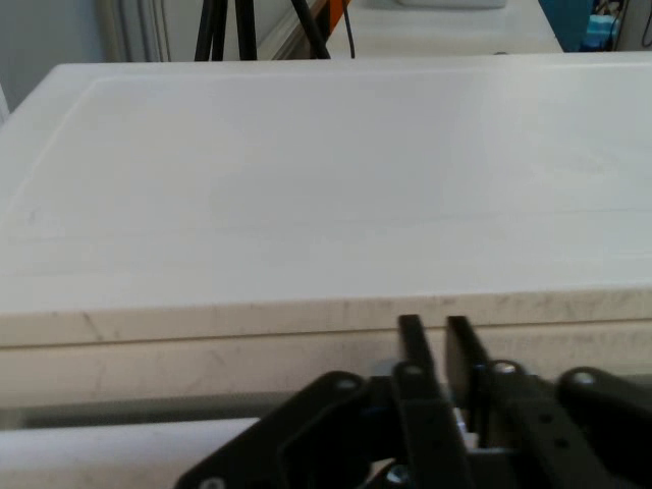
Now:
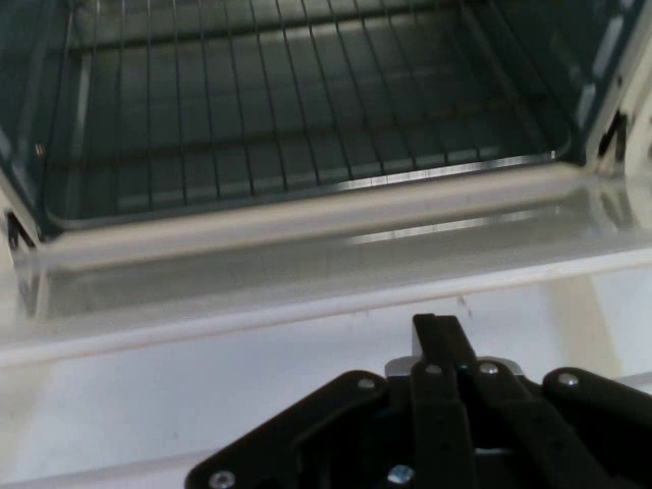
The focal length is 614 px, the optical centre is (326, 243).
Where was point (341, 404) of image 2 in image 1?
on the gripper
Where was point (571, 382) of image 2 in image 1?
on the gripper
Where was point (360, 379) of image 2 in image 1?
on the gripper
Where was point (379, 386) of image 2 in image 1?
on the gripper
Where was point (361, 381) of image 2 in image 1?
on the gripper
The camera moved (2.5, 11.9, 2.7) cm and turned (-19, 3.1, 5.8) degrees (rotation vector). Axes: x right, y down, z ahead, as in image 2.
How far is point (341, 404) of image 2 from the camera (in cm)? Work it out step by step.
In image 1: it moves with the camera, so can't triangulate
Depth by eye: about 12.6 cm
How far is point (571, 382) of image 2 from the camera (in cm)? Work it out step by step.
In image 1: it moves with the camera, so can't triangulate
Depth by eye: about 13.3 cm
